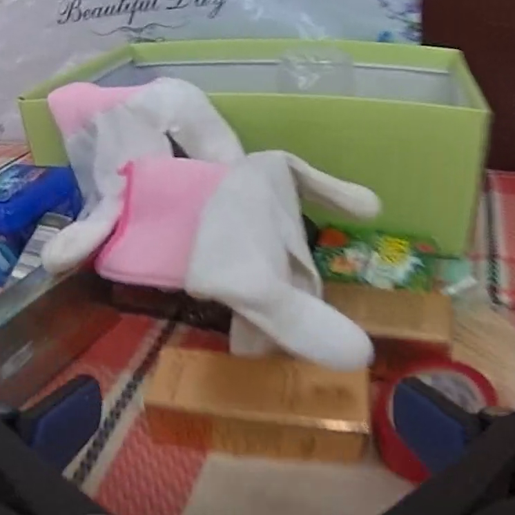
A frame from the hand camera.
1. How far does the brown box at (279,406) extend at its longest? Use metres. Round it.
roughly 0.08 metres
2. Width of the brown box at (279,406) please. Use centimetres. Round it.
roughly 4 centimetres
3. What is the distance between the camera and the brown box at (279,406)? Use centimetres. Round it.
roughly 17 centimetres
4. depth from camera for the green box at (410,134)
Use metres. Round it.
roughly 0.24 metres
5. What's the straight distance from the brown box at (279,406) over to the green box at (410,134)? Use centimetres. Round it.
roughly 15 centimetres
